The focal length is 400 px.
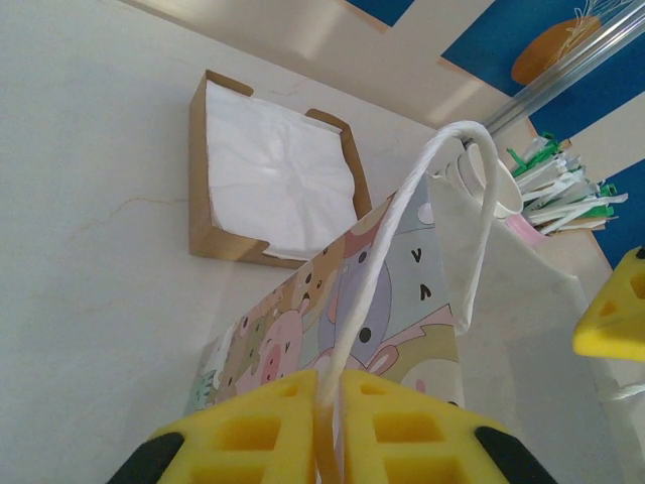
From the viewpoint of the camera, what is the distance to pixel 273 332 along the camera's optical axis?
0.707 ft

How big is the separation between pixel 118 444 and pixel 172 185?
241 millimetres

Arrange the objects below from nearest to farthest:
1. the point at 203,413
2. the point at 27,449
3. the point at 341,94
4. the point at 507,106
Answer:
the point at 203,413
the point at 27,449
the point at 341,94
the point at 507,106

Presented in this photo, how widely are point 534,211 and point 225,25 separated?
49.9 centimetres

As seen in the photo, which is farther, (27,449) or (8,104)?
(8,104)

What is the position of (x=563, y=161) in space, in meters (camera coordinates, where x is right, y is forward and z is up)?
(0.281, 0.458, 0.093)

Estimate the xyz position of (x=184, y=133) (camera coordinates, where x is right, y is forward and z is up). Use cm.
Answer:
(-15.8, 45.0, 12.3)

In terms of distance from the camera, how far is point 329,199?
480mm

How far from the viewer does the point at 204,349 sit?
0.348m

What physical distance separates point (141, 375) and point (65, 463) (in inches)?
2.80

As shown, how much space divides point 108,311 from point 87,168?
0.455 feet

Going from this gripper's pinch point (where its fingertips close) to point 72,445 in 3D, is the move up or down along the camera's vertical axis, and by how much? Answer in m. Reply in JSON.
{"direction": "down", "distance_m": 0.104}

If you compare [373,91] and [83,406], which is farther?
[373,91]

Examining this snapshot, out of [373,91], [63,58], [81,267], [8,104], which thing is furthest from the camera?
[373,91]

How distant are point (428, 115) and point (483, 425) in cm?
85.7

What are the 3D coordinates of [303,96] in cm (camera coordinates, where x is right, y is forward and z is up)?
(-3.0, 62.3, 22.9)

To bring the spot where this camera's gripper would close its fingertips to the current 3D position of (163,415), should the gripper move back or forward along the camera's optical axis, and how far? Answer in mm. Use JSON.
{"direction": "forward", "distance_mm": 213}

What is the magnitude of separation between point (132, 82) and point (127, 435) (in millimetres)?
362

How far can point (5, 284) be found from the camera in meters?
0.287

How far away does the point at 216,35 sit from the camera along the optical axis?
57.4cm

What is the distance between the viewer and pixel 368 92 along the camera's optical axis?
743mm

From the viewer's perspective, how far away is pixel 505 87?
817 mm

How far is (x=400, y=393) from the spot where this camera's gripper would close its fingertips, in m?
0.022

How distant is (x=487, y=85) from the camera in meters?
0.799

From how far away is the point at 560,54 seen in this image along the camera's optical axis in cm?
76.6

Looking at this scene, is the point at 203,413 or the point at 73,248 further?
the point at 73,248

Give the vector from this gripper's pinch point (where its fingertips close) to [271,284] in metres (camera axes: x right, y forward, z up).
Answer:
(-0.056, 0.329, -0.011)
